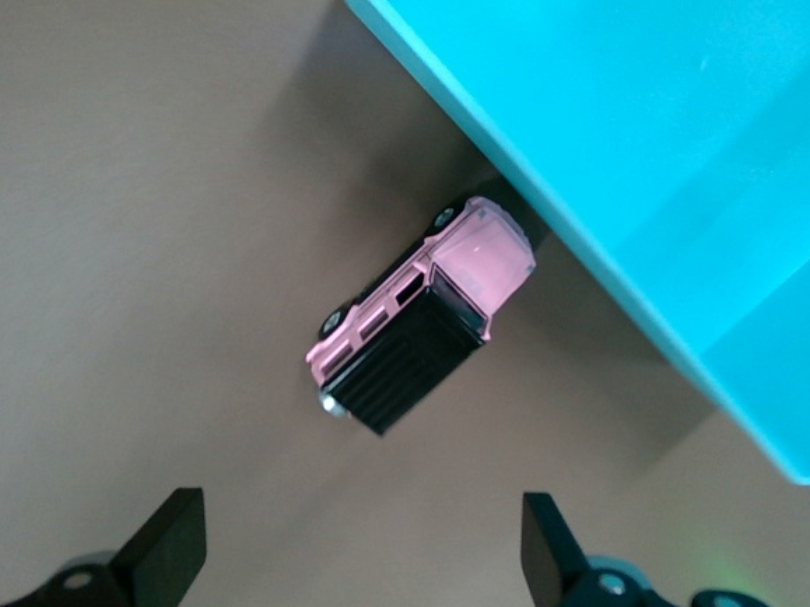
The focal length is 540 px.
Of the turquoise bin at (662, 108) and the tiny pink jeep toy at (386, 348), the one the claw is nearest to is the tiny pink jeep toy.
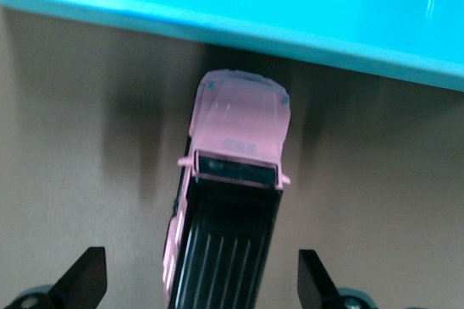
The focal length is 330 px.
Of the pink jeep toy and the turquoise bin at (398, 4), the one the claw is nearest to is the pink jeep toy.
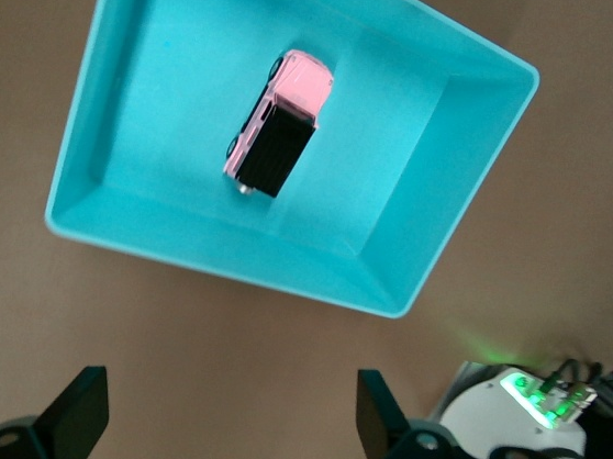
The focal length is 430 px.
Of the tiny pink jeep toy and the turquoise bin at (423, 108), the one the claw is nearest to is the tiny pink jeep toy.
